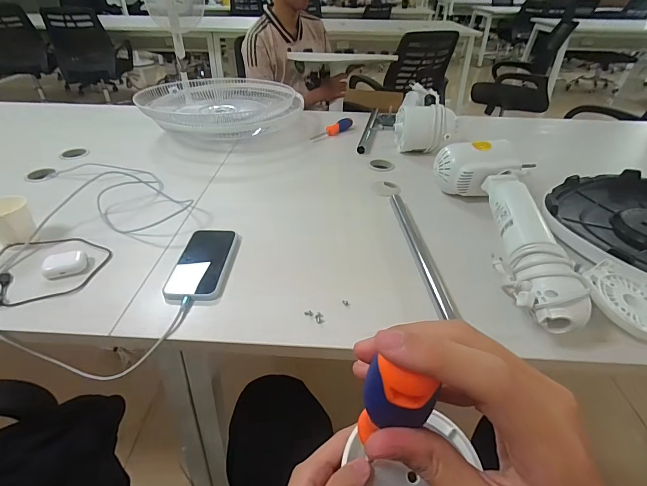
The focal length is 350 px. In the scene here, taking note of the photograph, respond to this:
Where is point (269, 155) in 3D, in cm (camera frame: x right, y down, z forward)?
(-15.9, -25.9, 104.7)

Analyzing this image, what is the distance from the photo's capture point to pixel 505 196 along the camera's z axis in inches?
25.32

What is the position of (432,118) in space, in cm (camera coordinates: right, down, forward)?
(27.5, -31.3, 89.3)

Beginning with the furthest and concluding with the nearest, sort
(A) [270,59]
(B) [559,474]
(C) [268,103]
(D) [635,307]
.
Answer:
(A) [270,59] > (C) [268,103] > (D) [635,307] > (B) [559,474]

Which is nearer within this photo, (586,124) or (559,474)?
(559,474)

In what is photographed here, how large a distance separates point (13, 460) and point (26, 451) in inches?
0.67

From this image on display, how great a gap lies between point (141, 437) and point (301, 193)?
0.95 m

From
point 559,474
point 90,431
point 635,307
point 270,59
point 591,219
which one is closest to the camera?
point 559,474

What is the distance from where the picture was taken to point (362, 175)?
987mm

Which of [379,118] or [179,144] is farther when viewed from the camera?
[379,118]

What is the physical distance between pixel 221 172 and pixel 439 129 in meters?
0.60

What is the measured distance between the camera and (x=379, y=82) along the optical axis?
237.1cm

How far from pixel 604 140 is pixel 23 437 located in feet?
6.53

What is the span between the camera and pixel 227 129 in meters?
1.09

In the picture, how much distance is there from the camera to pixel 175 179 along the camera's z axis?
3.182 ft

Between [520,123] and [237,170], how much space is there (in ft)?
4.97

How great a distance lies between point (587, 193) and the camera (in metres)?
0.75

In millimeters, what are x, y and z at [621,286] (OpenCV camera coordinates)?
(434, 63, 514)

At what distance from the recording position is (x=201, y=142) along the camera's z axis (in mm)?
1068

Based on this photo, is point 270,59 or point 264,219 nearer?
point 264,219

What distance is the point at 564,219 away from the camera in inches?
25.75

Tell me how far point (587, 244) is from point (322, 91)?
1.20 meters

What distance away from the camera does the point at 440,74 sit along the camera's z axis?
231.8 cm
